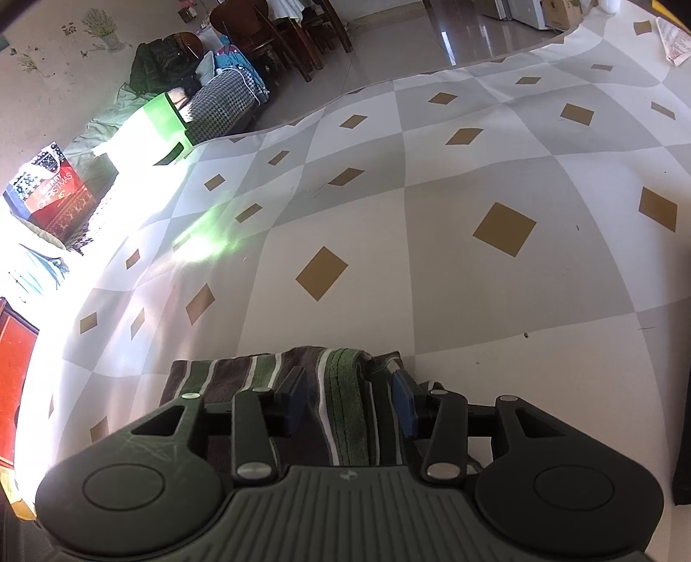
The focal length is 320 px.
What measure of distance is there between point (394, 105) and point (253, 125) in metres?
1.362

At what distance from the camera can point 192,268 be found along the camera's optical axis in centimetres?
42.5

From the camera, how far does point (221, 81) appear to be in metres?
1.323

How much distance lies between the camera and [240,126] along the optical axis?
141.1 cm

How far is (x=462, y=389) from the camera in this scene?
190 mm

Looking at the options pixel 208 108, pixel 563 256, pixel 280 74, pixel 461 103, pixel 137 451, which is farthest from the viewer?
pixel 280 74

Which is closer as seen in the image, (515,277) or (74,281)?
(515,277)

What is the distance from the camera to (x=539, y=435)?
0.227 feet

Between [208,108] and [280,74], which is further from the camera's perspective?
[280,74]

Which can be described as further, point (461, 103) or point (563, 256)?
point (461, 103)

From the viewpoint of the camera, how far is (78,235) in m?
0.661

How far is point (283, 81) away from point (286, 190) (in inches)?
86.85

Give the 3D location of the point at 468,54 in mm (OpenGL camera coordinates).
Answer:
(671, 1368, -1310)

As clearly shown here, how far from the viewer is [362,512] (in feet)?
0.152

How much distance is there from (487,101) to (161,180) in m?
0.843

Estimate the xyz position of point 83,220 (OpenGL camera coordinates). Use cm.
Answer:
(-82.9, 25.2, -73.4)

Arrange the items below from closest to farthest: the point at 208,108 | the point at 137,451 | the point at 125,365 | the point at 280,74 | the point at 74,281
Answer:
the point at 137,451
the point at 125,365
the point at 74,281
the point at 208,108
the point at 280,74

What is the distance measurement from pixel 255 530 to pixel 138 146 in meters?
1.071

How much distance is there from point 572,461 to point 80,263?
0.940 meters

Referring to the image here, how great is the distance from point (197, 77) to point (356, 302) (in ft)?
6.223

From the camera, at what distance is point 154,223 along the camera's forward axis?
2.118 ft

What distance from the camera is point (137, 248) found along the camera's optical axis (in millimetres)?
619

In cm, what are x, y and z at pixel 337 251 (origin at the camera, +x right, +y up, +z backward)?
(-0.9, 4.6, -30.5)
